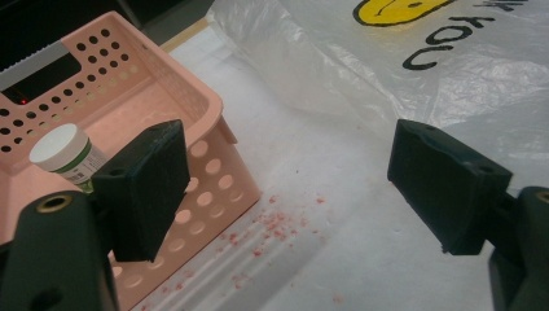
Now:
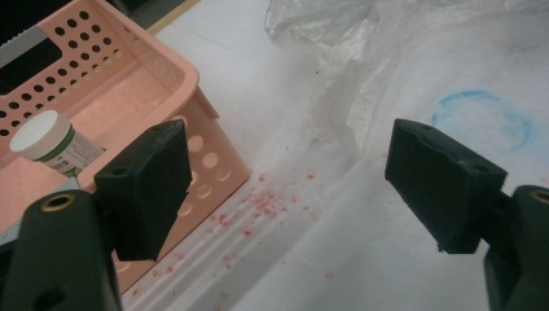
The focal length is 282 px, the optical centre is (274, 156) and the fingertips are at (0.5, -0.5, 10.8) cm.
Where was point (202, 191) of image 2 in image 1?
[215, 210]
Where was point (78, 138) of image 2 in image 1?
[93, 151]
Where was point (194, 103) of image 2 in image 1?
[217, 130]
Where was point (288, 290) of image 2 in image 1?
out of view
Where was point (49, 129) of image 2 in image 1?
[69, 142]
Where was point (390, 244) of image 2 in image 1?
[397, 272]
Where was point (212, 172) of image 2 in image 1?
[226, 194]
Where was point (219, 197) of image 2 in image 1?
[231, 217]
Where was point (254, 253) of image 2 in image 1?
[263, 274]
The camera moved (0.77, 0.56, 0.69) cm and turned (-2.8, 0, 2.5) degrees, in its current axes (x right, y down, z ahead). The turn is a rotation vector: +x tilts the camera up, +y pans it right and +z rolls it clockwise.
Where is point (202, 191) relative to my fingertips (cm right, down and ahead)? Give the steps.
Match in image 1: (215, 210)
Lens distortion: small
With the camera's turn undone = (215, 210) rotated by (2.8, 0, -2.5) degrees = (218, 198)
Parallax in x = 218 − 202 = 16 px
Pixels from centre = 218 − 274 = -56 px
Depth = (focal length × move right − pixels from centre × move ahead) ÷ parallax = (282 × 0.77 − (-56) × 0.69) ÷ 16 = (217.14 − (-38.64)) ÷ 16 = 255.78 ÷ 16 = 16.0 cm
Right of the camera = (x − centre x) × depth ÷ focal length = (202 − 274) × 16.0 ÷ 282 = -4.1 cm
Down from the camera = (y − centre y) × depth ÷ focal length = (191 − 156) × 16.0 ÷ 282 = 2.0 cm
Offset = (right, down, depth) − fingertips = (-4.1, 2.0, 16.0) − (0.5, -0.5, 10.8) = (-4.6, 2.5, 5.2) cm
Is that point where the fingertips would close? no
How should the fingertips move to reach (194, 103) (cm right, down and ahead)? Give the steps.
Match in image 1: (217, 130)
Lens distortion: small
With the camera's turn undone = (217, 130) rotated by (2.8, 0, -2.5) degrees = (215, 119)
Parallax in x = 215 − 194 = 21 px
Pixels from centre = 215 − 274 = -59 px
Depth = (focal length × move right − pixels from centre × move ahead) ÷ parallax = (282 × 0.77 − (-59) × 0.69) ÷ 21 = (217.14 − (-40.71)) ÷ 21 = 257.85 ÷ 21 = 12.3 cm
Right of the camera = (x − centre x) × depth ÷ focal length = (194 − 274) × 12.3 ÷ 282 = -3.5 cm
Down from the camera = (y − centre y) × depth ÷ focal length = (103 − 156) × 12.3 ÷ 282 = -2.3 cm
Offset = (right, down, depth) − fingertips = (-3.5, -2.3, 12.3) − (0.5, -0.5, 10.8) = (-4.0, -1.8, 1.5) cm
Is that point where the fingertips would close? no
